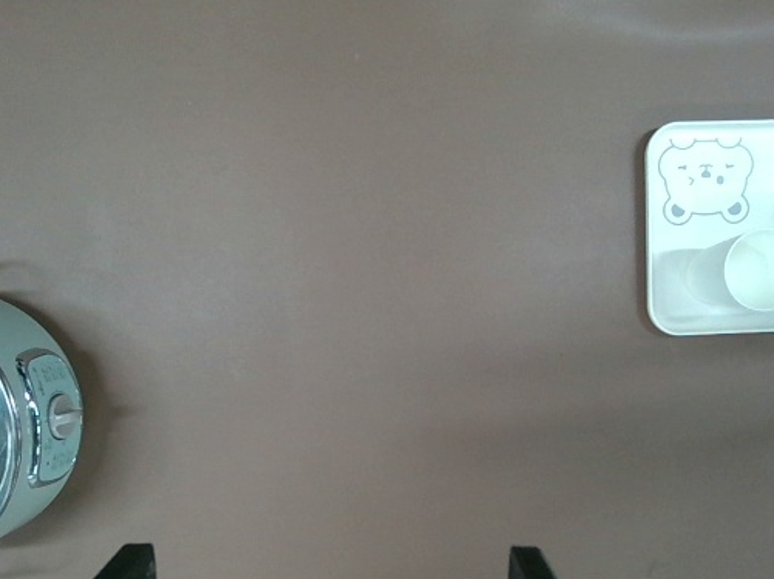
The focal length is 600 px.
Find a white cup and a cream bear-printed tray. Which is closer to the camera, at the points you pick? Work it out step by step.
White cup: pixel (754, 269), depth ≈ 54.3 cm
Cream bear-printed tray: pixel (723, 179), depth ≈ 62.8 cm
Depths: 54.3 < 62.8
Closer to the camera: white cup
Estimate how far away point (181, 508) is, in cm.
62.9
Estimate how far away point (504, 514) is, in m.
0.642
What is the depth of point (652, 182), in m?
0.624
